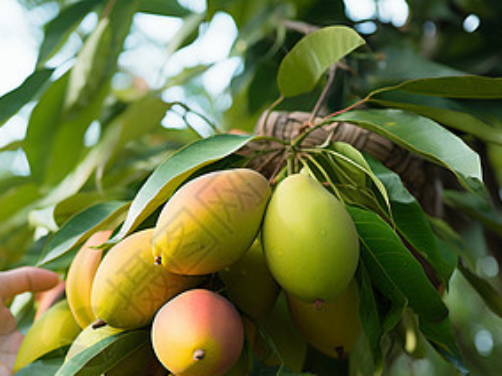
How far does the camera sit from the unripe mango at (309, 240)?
86.3 cm.
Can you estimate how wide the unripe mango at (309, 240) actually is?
7.6 cm.
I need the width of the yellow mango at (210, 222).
7.5 cm.
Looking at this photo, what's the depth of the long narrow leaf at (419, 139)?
93.7 cm.
